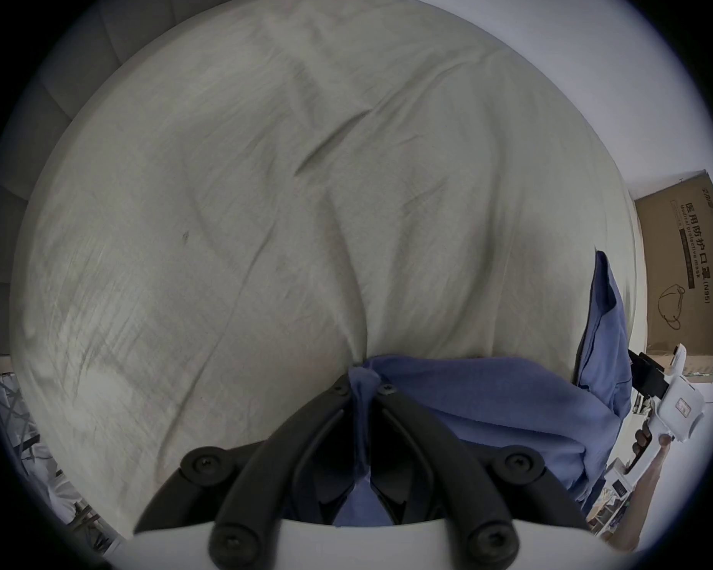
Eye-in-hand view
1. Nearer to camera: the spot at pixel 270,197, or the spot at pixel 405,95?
spot at pixel 270,197
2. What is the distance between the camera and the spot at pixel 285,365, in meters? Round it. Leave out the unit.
0.08
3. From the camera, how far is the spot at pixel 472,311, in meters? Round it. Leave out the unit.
0.10
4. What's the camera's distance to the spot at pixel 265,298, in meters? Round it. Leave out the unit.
0.08
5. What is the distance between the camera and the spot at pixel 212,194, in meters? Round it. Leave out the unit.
0.09
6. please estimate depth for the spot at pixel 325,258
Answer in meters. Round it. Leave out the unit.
0.09
